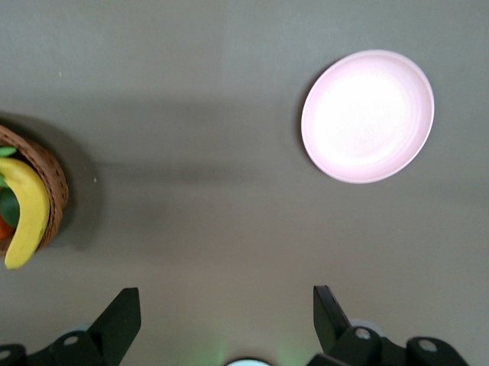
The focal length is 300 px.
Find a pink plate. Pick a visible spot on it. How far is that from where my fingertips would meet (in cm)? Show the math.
Where the fingertips would meet: at (226, 291), depth ~ 16.4 cm
Pink plate: at (368, 116), depth ~ 46.0 cm
Forward = object depth - fingertip depth = 46.0 - 16.4 = 29.6 cm
Right of the fingertips ~ 20.2 cm
Down from the fingertips ~ -16.6 cm
Distance = sqrt(forward**2 + right**2 + down**2) = sqrt(29.6**2 + 20.2**2 + (-16.6)**2) = 39.5 cm
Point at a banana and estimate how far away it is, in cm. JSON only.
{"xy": [27, 214], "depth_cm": 44.0}
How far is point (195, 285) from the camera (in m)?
0.59
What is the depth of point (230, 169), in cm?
50.7
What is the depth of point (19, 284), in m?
0.61
